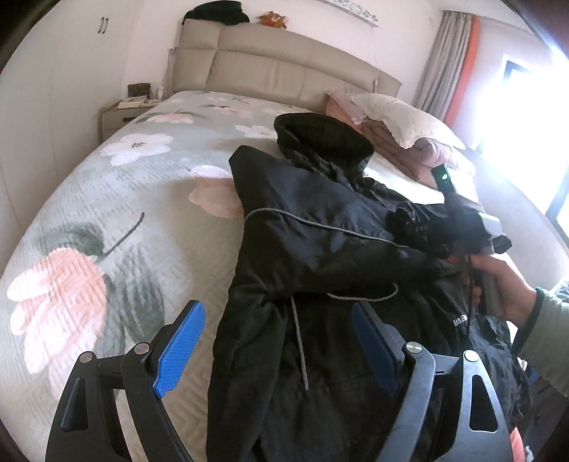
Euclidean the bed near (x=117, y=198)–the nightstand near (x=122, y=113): 53.9 inches.
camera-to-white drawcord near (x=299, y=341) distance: 6.6 inches.
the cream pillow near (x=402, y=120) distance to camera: 33.9 inches.
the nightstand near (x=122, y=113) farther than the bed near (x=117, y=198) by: 29.5 inches.
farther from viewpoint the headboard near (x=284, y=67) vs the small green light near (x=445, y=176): The headboard.
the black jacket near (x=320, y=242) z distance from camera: 8.9 inches.
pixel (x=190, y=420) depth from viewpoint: 4.3 inches.
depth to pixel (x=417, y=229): 10.4 inches.
